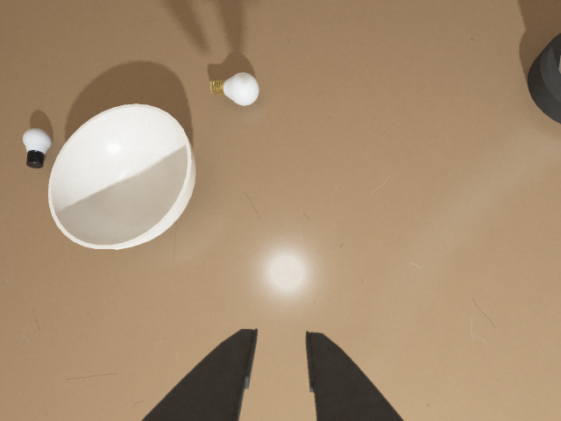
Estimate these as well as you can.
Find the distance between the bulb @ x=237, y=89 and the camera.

276mm

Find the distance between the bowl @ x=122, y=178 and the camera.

295mm

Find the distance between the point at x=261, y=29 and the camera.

324mm

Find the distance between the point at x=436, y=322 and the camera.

222mm

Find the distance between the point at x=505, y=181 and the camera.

242mm

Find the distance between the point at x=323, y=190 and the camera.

264mm

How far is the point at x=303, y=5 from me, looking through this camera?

324mm

